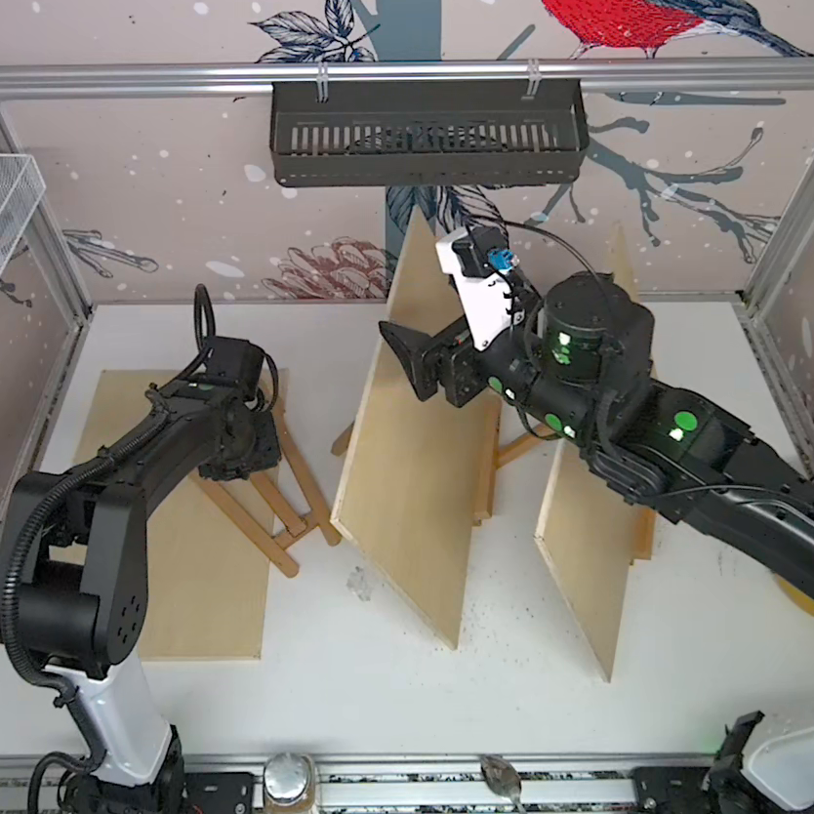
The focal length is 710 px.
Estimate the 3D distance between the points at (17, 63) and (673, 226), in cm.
100.1
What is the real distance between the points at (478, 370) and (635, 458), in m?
0.15
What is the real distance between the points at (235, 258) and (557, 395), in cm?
81.6
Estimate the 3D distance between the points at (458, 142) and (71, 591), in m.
0.83
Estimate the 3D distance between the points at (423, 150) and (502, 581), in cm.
62.2
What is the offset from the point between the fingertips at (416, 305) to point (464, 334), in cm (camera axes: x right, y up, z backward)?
3.3, -3.1, 9.0
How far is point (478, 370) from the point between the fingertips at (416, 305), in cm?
10.8
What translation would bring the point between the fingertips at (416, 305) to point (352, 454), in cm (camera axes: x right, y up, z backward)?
-5.9, -13.9, -1.2
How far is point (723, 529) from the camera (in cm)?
46.7
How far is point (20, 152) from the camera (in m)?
1.03
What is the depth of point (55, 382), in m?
1.19
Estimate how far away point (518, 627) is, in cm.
88.0
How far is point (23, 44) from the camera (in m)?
0.92
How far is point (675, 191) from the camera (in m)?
1.12
